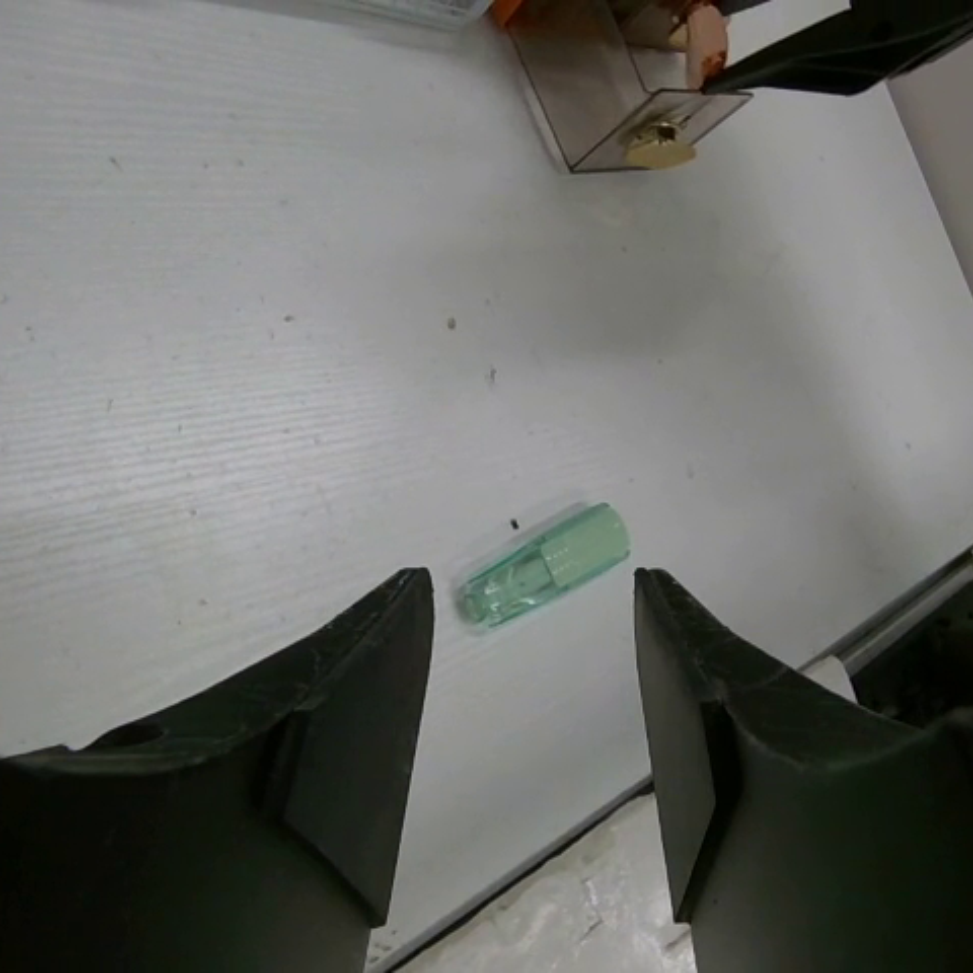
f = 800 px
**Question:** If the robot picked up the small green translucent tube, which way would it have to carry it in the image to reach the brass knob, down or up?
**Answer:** Up

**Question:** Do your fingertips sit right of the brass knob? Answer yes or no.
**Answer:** No

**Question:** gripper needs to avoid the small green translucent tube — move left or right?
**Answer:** Left

